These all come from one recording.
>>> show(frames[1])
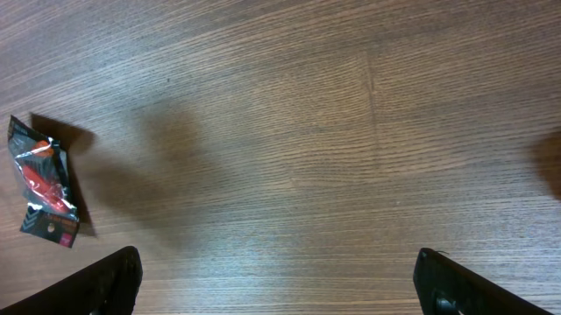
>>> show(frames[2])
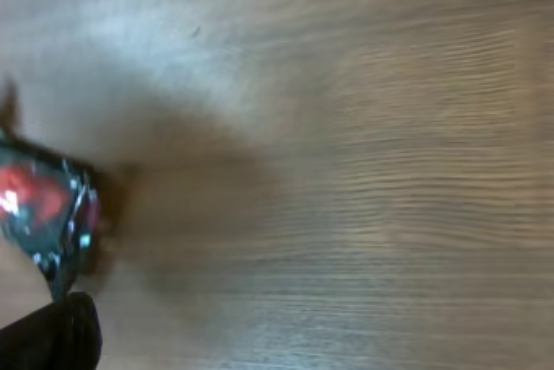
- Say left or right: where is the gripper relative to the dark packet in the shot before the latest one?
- Right.
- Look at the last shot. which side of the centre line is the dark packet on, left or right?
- Left.
